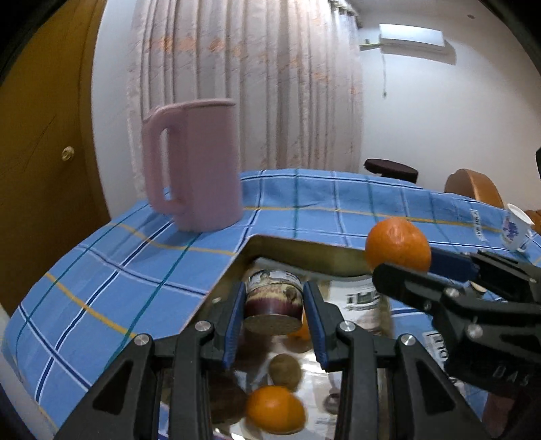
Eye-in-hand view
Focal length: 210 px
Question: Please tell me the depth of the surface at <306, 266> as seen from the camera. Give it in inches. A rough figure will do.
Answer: It's about 10 in away.

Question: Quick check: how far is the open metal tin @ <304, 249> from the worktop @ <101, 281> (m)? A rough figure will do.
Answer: 0.27 m

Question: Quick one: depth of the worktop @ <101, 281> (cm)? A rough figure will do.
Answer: Close to 20 cm.

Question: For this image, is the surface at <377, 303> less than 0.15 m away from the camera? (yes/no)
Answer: No

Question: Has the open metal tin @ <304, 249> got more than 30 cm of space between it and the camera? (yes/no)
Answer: No

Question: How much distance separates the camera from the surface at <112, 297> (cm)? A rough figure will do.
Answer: About 18 cm.

